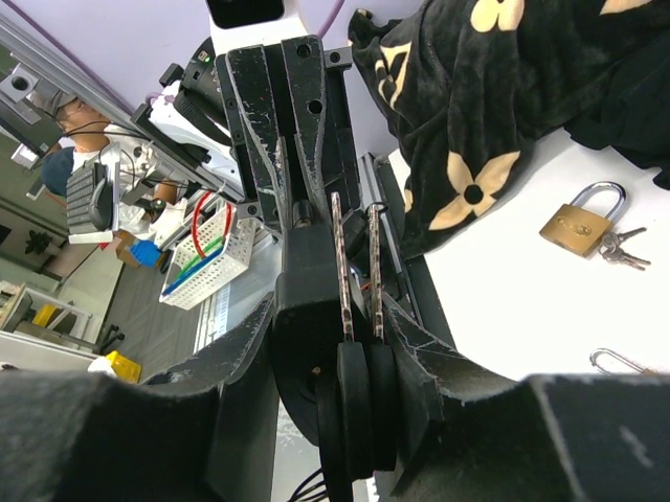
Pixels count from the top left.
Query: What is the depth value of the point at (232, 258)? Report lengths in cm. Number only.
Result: 97.1
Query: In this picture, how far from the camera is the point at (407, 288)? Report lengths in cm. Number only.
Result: 64.5
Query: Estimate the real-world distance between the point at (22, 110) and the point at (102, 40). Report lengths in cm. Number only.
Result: 19.2
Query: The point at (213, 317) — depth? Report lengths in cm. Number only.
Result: 101.8
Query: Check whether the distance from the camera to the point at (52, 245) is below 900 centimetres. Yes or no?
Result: yes
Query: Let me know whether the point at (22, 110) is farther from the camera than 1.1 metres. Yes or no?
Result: no
